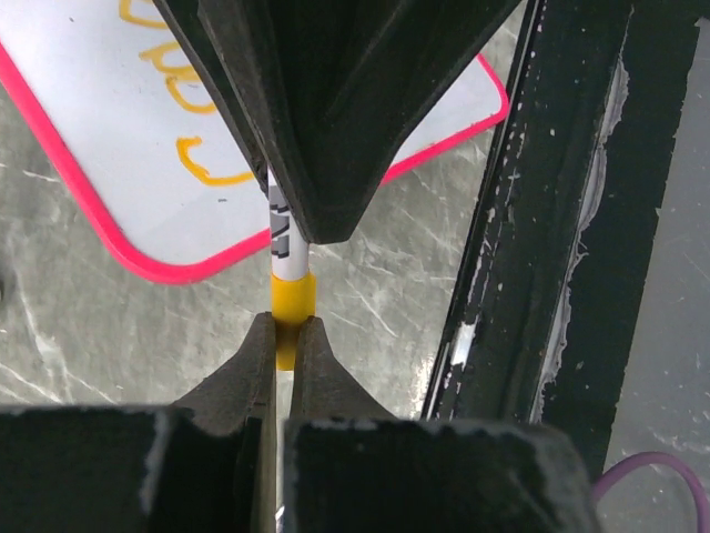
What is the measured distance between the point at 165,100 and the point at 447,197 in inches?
8.49

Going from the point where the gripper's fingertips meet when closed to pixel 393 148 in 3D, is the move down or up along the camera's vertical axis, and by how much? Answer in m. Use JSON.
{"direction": "up", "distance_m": 0.044}

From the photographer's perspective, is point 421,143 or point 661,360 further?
point 661,360

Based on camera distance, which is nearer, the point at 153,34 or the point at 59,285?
the point at 153,34

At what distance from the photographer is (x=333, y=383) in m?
0.091

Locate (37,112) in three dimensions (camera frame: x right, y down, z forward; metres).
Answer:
(-0.107, -0.052, 0.151)

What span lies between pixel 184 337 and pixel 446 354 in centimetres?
18.1

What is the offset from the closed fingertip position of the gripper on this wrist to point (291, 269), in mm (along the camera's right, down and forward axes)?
(2, -18, -24)

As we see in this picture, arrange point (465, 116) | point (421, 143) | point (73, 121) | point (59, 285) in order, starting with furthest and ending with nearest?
point (59, 285), point (465, 116), point (421, 143), point (73, 121)

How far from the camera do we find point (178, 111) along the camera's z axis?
18.3 centimetres

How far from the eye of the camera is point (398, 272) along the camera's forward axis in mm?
338

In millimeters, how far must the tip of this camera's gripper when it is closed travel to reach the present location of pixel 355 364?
190

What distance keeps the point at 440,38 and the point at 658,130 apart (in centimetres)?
33.8

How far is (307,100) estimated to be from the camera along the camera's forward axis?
85mm

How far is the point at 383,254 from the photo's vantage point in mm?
338

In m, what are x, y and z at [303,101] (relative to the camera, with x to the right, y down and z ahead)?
(-0.009, -0.029, 0.084)

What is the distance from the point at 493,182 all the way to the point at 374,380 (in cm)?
16.2

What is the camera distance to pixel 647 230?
35.2cm

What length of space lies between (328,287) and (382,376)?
7.2 cm

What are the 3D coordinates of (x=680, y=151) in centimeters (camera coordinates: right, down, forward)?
(23.1, -8.2, 36.0)

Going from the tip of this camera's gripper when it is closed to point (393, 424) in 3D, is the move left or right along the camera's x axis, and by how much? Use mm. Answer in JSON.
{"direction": "right", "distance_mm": 21}

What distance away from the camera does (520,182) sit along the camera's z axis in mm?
350

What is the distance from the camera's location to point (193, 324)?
322 mm

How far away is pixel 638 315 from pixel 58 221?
410 millimetres

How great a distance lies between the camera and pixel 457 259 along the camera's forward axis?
343 mm

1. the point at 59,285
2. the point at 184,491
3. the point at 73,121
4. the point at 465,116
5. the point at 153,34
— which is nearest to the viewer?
the point at 184,491

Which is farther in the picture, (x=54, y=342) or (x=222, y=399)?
(x=54, y=342)
